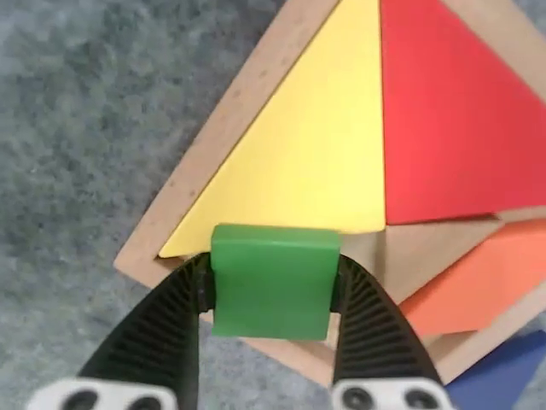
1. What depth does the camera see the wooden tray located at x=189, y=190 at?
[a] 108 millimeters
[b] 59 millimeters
a
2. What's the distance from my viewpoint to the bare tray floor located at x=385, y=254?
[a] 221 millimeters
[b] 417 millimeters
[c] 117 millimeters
c
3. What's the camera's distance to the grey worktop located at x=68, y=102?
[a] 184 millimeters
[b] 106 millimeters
b
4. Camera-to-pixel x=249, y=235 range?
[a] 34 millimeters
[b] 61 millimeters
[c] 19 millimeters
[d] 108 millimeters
d
